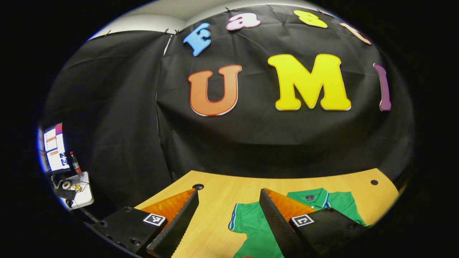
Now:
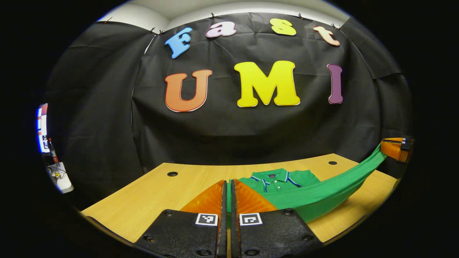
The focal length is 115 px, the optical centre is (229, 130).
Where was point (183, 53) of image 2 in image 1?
[205, 49]
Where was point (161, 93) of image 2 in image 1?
[185, 95]
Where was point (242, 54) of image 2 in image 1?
[275, 45]
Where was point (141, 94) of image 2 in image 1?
[165, 97]
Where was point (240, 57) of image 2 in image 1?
[273, 49]
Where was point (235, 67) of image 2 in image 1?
[269, 61]
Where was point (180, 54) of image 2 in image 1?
[202, 50]
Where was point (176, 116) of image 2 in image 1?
[204, 120]
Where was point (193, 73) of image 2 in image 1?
[220, 70]
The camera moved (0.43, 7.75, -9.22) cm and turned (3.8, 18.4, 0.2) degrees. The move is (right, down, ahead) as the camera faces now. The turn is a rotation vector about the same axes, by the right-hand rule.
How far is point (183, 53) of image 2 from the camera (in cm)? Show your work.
Same point in image 1: (205, 49)
Lens distortion: too large to triangulate
Depth by eye ≈ 58.7 cm
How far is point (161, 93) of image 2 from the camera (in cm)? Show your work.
Same point in image 1: (185, 95)
Lens distortion: too large to triangulate
Depth by eye ≈ 58.7 cm
